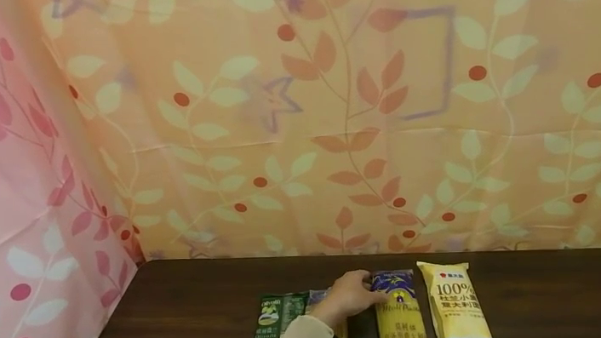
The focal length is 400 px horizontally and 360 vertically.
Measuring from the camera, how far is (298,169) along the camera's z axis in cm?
69.1

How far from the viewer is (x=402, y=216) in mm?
737

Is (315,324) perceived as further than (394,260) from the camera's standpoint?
No

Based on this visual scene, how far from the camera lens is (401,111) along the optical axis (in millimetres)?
610

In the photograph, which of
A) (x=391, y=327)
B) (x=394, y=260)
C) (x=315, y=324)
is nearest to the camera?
(x=315, y=324)

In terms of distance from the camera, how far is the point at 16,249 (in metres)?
0.547

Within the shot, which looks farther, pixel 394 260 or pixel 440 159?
pixel 394 260

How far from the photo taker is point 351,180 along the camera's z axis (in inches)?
27.81

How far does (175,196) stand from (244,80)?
0.289 metres

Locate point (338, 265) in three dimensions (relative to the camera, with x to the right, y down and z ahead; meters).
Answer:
(0.089, 0.249, 0.911)

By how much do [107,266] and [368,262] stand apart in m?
0.543

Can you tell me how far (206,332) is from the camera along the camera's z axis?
28.58 inches

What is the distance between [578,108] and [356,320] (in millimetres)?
512

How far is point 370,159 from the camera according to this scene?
668 millimetres

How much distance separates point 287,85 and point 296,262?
0.475 meters

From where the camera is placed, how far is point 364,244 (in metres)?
0.802

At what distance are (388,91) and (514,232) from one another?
416 mm

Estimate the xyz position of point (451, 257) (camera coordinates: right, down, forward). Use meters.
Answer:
(0.315, 0.205, 0.805)

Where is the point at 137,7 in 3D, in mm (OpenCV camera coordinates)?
(-214, -236, 546)

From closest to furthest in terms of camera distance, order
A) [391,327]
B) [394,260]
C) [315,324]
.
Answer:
[315,324] < [391,327] < [394,260]

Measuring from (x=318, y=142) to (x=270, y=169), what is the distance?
0.102 metres

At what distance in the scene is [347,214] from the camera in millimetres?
753
